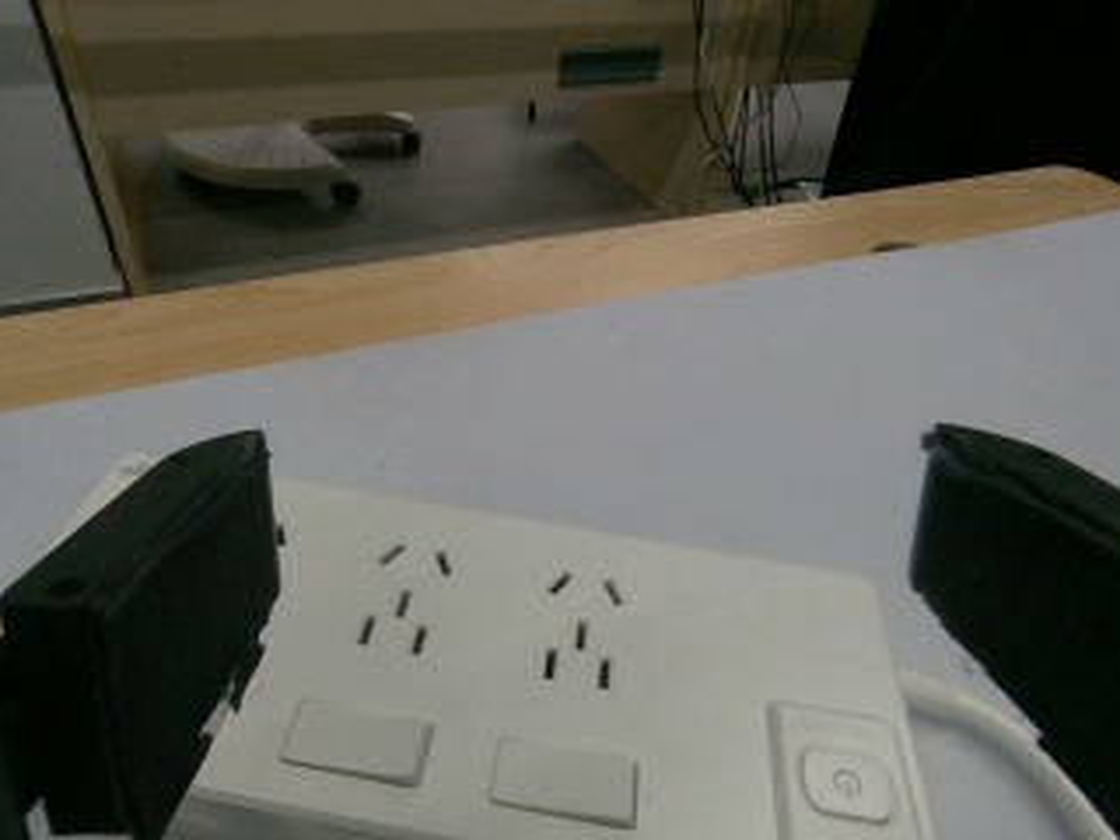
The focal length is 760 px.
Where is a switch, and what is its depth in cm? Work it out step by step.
Position in the image: (358, 740)
Edges: (289, 728), (423, 754)
Size in pixels = √((423 - 289)² + (754 - 728)²) = 136 px
Physical size ≈ 2.9 cm
Distance from the camera = focal length × physical size / size in pixels = 760 × 2.9 / 136 = 16.2 cm
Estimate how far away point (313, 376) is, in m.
0.287
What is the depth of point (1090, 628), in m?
0.070
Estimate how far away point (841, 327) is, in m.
0.340
